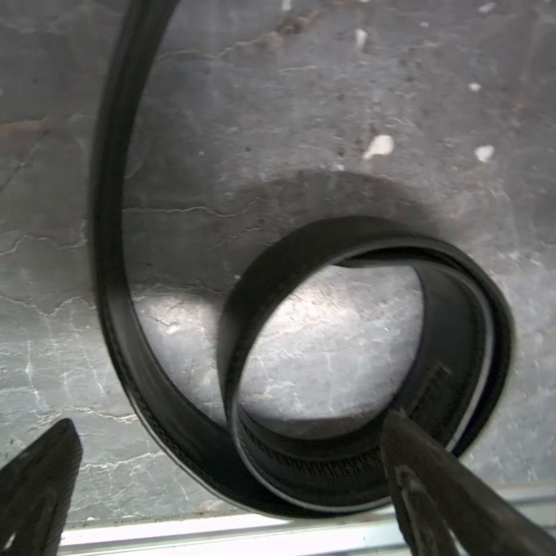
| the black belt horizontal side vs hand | right |
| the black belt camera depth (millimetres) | 139 |
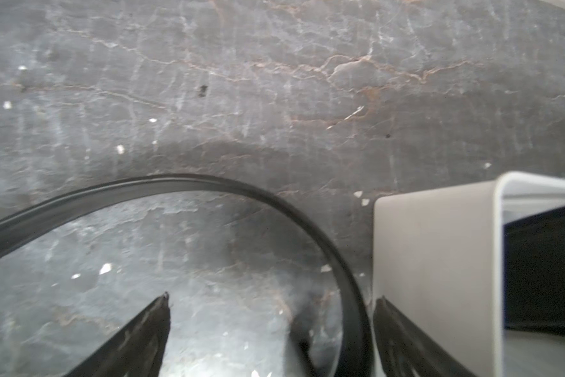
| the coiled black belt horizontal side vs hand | right |
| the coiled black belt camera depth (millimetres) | 138 |
